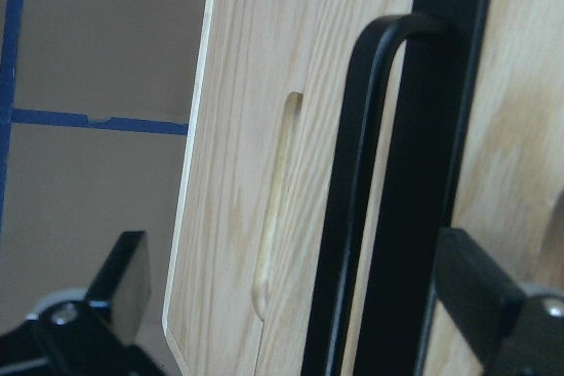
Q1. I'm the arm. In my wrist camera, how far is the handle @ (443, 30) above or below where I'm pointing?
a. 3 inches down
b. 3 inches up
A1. b

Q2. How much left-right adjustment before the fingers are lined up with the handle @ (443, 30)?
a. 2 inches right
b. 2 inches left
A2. a

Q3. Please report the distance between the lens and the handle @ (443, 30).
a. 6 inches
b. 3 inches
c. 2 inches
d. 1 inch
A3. a

